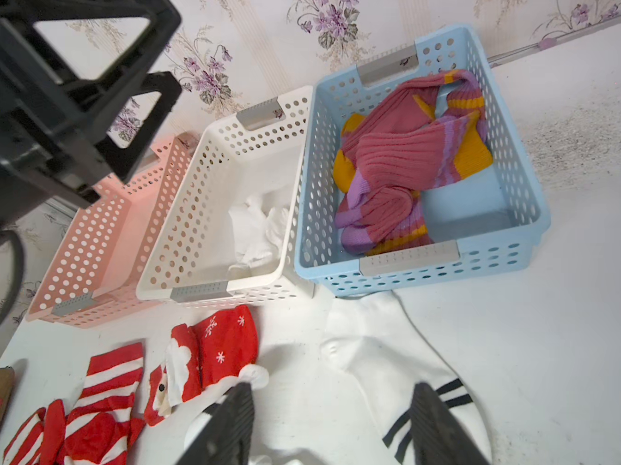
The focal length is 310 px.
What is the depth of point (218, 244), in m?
0.484
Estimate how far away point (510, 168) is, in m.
0.285
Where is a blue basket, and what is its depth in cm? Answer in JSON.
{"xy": [488, 217], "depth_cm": 32.6}
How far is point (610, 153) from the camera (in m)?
0.310
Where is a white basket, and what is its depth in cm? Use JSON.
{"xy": [251, 150], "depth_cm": 55.6}
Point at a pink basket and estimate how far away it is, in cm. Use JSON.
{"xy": [112, 271], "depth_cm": 56.9}
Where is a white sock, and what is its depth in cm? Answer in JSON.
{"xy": [374, 344], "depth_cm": 30.3}
